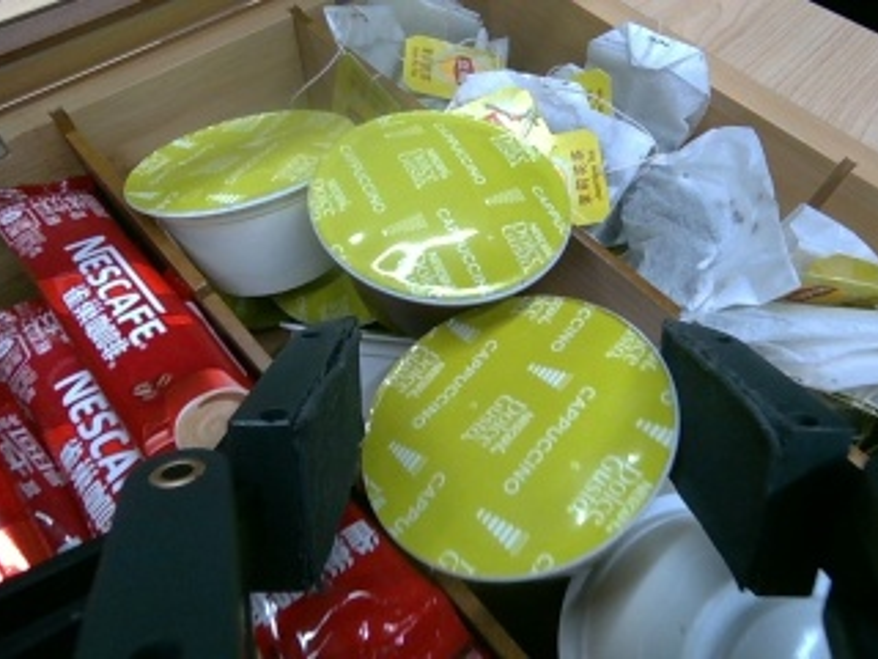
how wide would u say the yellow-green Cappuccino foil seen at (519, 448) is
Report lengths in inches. approximately 1.8 in
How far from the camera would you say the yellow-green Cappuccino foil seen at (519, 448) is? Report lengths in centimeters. approximately 8.1 cm
